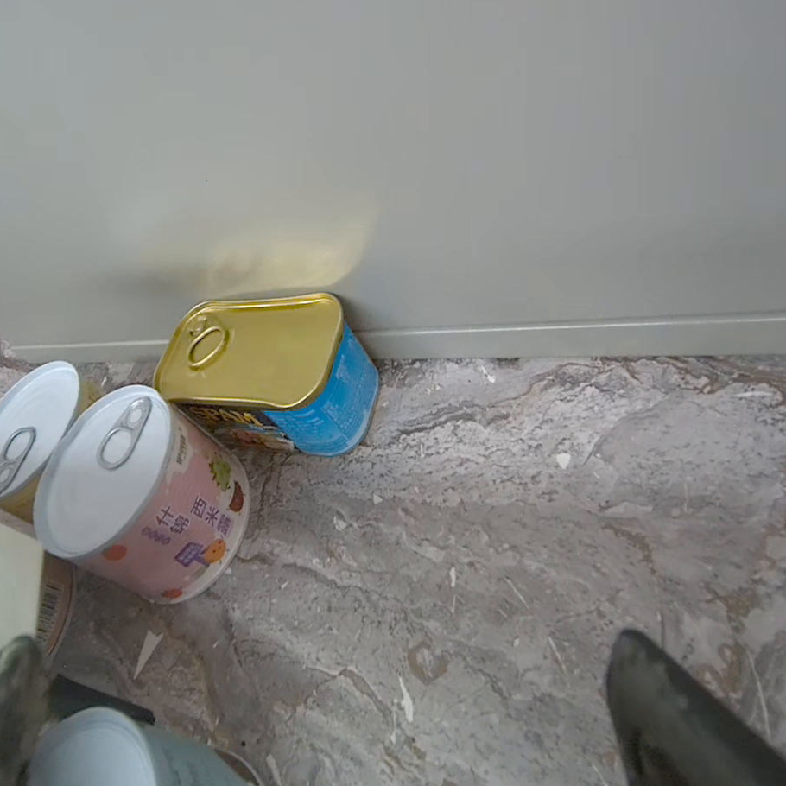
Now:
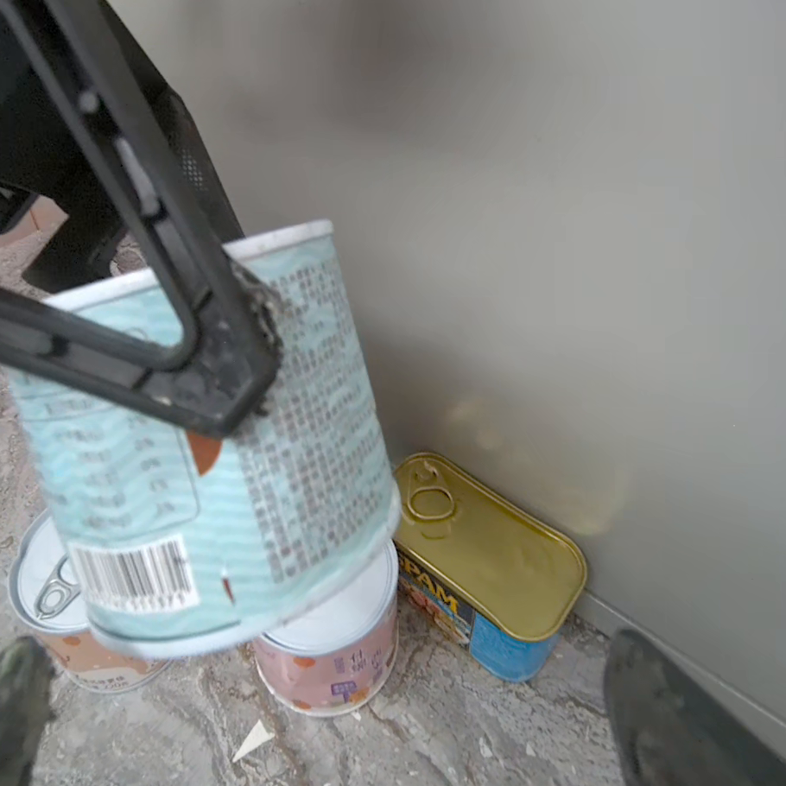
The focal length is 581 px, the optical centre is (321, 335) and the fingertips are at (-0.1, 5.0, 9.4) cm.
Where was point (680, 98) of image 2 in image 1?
out of view
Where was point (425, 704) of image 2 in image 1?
[282, 521]
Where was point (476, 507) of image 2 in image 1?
[244, 322]
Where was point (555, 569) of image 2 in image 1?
[318, 326]
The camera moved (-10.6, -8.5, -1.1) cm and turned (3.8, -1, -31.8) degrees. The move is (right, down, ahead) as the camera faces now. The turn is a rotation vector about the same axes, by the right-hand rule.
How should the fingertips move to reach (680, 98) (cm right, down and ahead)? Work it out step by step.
Match in image 1: out of view, so can't triangulate
Estimated depth ≈ 15.5 cm
Right of the camera ≈ 9.6 cm
Down from the camera ≈ -6.0 cm
Offset = (right, down, depth) - fingertips = (9.6, -6.0, 15.5) - (-0.1, 5.0, 9.4) = (9.7, -11.0, 6.1) cm
If I closed now, would that point be between the fingertips? no
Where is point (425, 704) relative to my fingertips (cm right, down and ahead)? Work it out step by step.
Match in image 1: (282, 521)
Lens distortion: small
Corrected for the turn = (282, 521) rotated by (-3.8, 1, 31.8) degrees = (187, 515)
Disparity in x = 187 - 425 = -238 px
Pixels from centre = 187 - 321 = -134 px
Depth = (focal length × move right - pixels from centre × move ahead) / disparity = (581 × (-10.6) - (-134) × (-1.1)) / (-238) = (-6158.6 - 147.4) / (-238) = -6306 / (-238) = 26.5 cm
Right of the camera ≈ 4.8 cm
Down from the camera ≈ 15.8 cm
Offset = (right, down, depth) - fingertips = (4.8, 15.8, 26.5) - (-0.1, 5.0, 9.4) = (4.9, 10.8, 17.1) cm
If I closed now, would that point be between the fingertips? no
